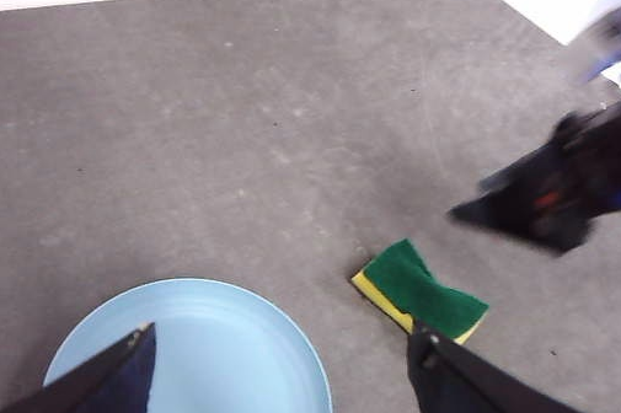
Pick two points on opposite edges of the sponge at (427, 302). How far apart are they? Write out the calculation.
Actual size ≈ 10.6 cm
Edge pixels: (374, 259), (469, 336)
Size in the image = √((469 − 374)² + (336 − 259)²) = 122 px
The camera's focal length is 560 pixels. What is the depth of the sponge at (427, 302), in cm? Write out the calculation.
Distance = focal length × actual size ÷ size in the image = 560 × 10.6 ÷ 122 = 48.7 cm
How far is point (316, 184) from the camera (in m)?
0.61
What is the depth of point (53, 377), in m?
0.39
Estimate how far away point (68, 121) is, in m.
0.58
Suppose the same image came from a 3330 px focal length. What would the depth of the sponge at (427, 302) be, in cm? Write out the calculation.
Distance = focal length × actual size ÷ size in the image = 3330 × 10.6 ÷ 122 = 289.3 cm
